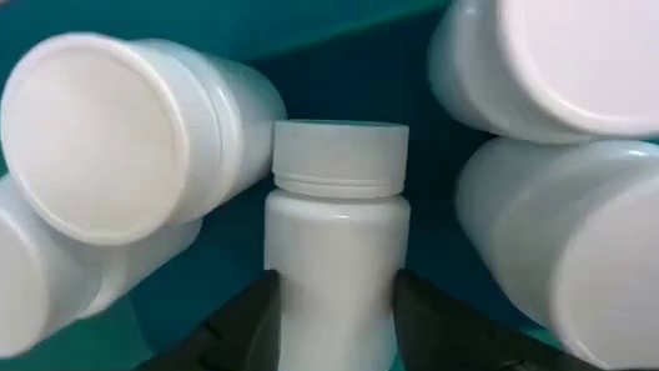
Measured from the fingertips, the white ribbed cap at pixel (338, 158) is 4 cm away.
